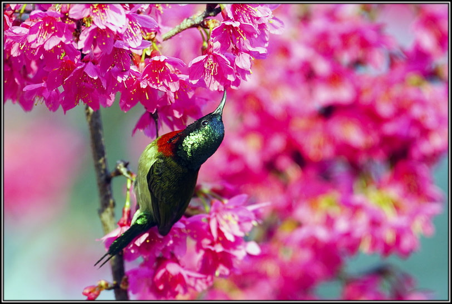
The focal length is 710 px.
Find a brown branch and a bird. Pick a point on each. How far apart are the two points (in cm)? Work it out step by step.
Brown branch: pixel (104, 194), depth ≈ 35.4 cm
Bird: pixel (169, 176), depth ≈ 33.6 cm
Offset in the image plane ≈ 3.5 cm
Depth offset = 35.4 − 33.6 = 1.8 cm
Straight-line distance = √(offset in the image plane² + depth offset²) = √(3.5² + 1.8²) = 3.9 cm
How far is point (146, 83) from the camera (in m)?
0.304
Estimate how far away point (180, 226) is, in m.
0.335
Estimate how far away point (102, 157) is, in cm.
34.9
